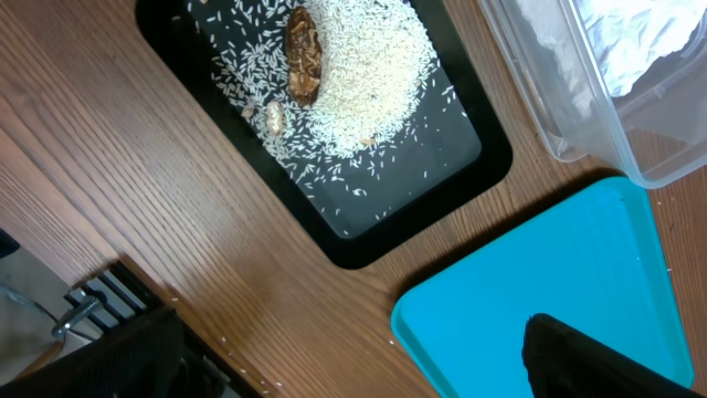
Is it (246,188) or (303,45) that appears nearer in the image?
(303,45)

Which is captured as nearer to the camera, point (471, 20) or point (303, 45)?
point (303, 45)

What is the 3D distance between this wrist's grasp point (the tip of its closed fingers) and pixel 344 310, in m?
0.313

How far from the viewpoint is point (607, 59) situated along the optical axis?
271 millimetres

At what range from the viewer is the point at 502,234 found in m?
0.371

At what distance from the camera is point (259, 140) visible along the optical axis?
0.310 meters

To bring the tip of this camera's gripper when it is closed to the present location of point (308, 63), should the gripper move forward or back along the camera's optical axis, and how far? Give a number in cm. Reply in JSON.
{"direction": "forward", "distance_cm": 17.6}

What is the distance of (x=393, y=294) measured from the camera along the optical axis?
0.396 meters

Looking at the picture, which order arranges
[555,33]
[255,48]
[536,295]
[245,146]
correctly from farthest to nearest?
[536,295], [245,146], [255,48], [555,33]

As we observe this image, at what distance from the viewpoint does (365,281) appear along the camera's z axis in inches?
15.12

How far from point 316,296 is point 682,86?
1.302 ft

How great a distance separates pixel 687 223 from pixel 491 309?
0.246 metres

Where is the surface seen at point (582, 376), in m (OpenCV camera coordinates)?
(0.046, 0.036, 0.072)

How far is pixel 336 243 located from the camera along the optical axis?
35.4cm

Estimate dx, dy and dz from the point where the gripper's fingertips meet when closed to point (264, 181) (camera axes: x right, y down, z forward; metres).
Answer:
(-0.079, -0.050, 0.224)

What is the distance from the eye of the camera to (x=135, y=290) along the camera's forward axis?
1.125 feet

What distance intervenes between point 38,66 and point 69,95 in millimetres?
26

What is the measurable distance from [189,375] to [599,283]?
0.469m

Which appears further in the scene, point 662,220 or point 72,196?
point 662,220

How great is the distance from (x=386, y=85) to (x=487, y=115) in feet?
0.297

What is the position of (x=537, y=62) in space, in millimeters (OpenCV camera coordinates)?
(151, -114, 294)

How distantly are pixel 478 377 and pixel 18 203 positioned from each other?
53.0 cm

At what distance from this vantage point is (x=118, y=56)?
0.898 ft

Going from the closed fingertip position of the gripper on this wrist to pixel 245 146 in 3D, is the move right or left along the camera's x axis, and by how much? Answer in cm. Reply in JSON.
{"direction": "left", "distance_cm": 9.2}

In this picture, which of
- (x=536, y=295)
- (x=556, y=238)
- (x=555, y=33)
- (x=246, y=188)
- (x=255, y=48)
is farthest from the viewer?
(x=536, y=295)

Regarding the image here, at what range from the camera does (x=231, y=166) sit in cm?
31.8

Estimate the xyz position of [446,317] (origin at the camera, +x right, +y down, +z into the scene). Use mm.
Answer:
(107, 137, 416)
